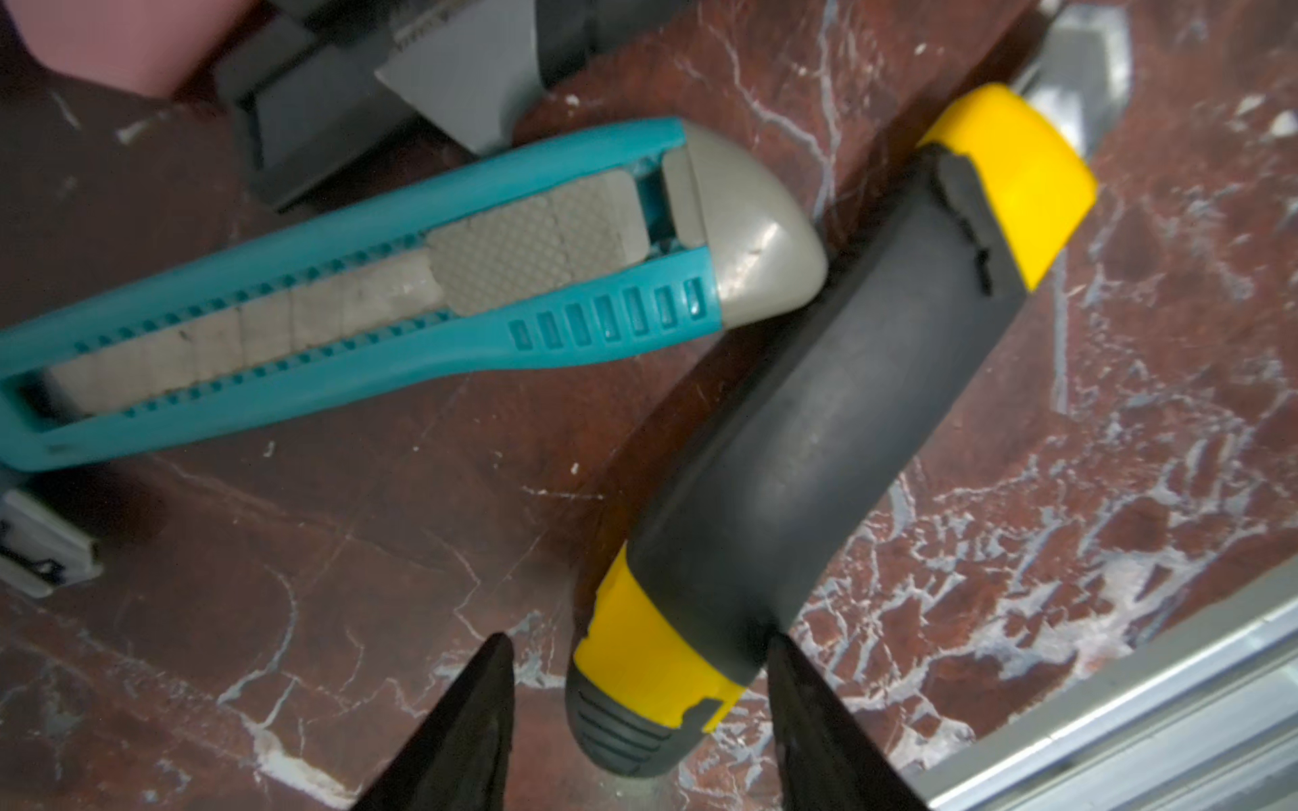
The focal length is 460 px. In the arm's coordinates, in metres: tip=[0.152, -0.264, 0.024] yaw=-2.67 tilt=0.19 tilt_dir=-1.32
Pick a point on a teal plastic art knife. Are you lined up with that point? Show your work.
Teal plastic art knife: pixel (619, 240)
Going straight down, the gripper lands at: (646, 660)
Offset right in the image: about -0.005 m
Offset up in the image: about 0.078 m
Image right, in the arm's axes = (cos(yaw), sin(yaw)) = (cos(-2.67), sin(-2.67)) = (-0.891, -0.454)
Image up, in the arm's axes = (-sin(yaw), cos(yaw)) = (0.454, -0.891)
Move = offset right * image right + offset up * image up = -0.005 * (-0.891, -0.454) + 0.078 * (0.454, -0.891) = (0.040, -0.067) m
New position = tip + move = (0.152, -0.264) + (0.040, -0.067) = (0.192, -0.331) m
Length of the move = sqrt(0.040^2 + (-0.067)^2) = 0.078 m
Lined up (within 0.02 m)? 0.078 >= 0.02, so no
